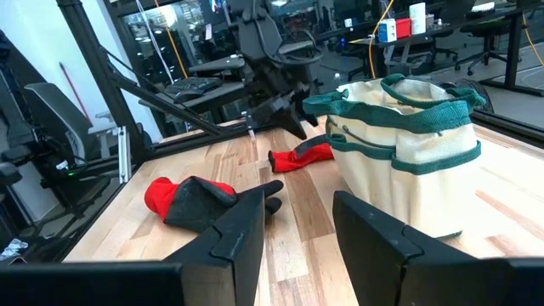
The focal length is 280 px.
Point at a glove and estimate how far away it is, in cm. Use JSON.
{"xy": [312, 151], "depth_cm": 50.4}
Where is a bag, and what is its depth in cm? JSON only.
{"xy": [405, 144], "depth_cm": 23.5}
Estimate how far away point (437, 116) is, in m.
0.213
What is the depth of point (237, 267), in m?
0.062
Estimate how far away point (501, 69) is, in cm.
303.3
